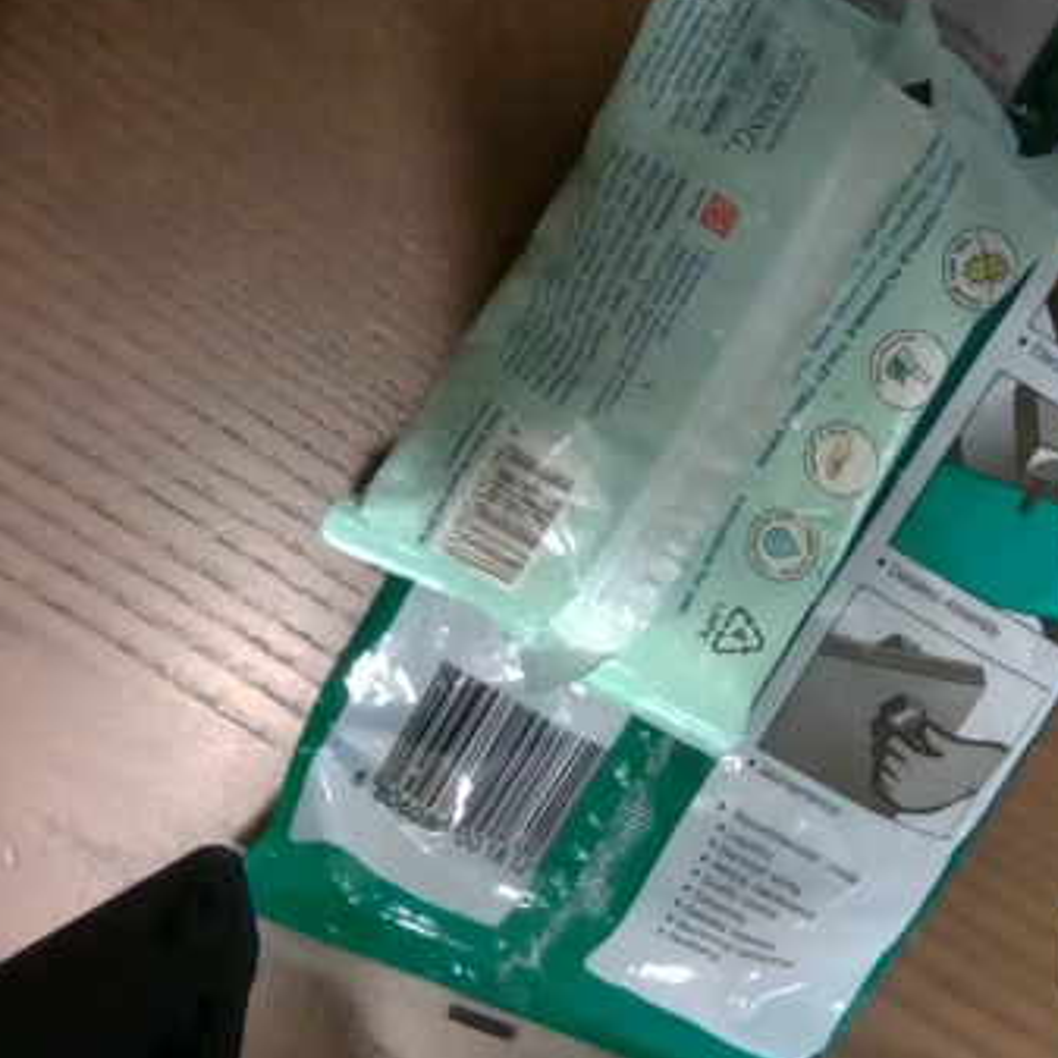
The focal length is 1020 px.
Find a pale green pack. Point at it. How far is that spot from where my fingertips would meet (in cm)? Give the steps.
Where the fingertips would meet: at (647, 905), depth ≈ 9.5 cm
Pale green pack: at (792, 227), depth ≈ 15.5 cm
Forward = object depth − fingertip depth = 15.5 − 9.5 = 6.0 cm
Right of the fingertips ≈ 2.1 cm
Down from the fingertips ≈ -8.2 cm
Distance = √(forward² + right² + down²) = √(6.0² + 2.1² + (-8.2)²) = 10.4 cm
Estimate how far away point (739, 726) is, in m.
0.189
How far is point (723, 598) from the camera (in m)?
0.177
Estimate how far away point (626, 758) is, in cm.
20.1
